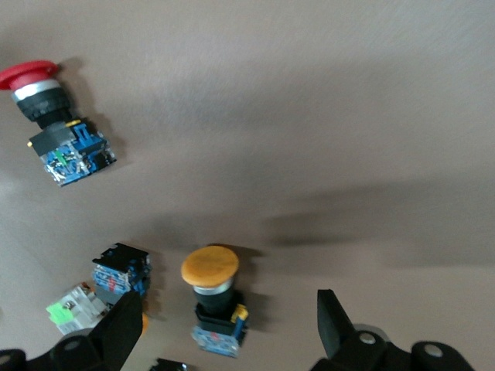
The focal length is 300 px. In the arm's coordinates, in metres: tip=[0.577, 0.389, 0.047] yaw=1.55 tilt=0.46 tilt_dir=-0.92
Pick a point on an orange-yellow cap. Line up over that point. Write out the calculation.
Orange-yellow cap: pixel (210, 267)
Going straight down, the gripper lands at: (259, 245)
Gap right in the image ~ -0.026 m
Gap up in the image ~ -0.007 m
Image right, in the arm's axes = (cos(yaw), sin(yaw)) = (cos(1.55), sin(1.55)) = (0.021, 1.000)
Image up, in the arm's axes = (-sin(yaw), cos(yaw)) = (-1.000, 0.021)
Move = gap right * image right + gap up * image up = -0.026 * (0.021, 1.000) + (-0.007) * (-1.000, 0.021) = (0.006, -0.026) m
Goal = tip + move = (0.577, 0.389) + (0.006, -0.026) = (0.583, 0.363) m
Distance to move = sqrt(0.006**2 + (-0.026)**2) = 0.027 m
Lined up before moving (within 0.02 m)? 0.027 >= 0.02, so no
